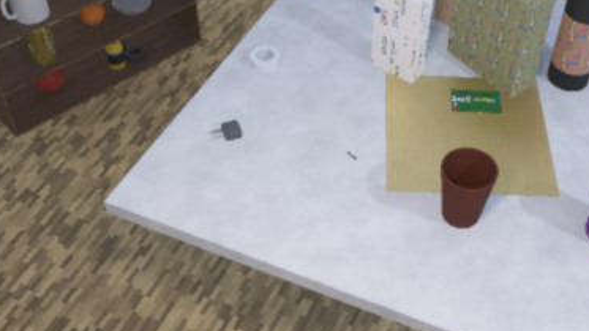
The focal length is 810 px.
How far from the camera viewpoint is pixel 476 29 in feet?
4.411

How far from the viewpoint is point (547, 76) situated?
4.575 feet

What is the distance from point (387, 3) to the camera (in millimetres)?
1304

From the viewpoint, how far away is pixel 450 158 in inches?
45.26

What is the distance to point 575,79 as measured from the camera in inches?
53.01

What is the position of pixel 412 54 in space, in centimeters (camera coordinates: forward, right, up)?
(134.0, 20.0, 18.7)

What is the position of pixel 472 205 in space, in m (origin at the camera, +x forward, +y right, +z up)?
(1.126, 0.253, -0.058)

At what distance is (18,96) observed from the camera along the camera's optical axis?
7.749ft

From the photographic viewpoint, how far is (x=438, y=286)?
111.7 centimetres

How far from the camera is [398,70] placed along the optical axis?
1387 mm

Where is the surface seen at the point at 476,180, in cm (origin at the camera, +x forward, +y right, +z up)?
(117.8, 26.9, -2.3)

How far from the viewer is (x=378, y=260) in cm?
114.8
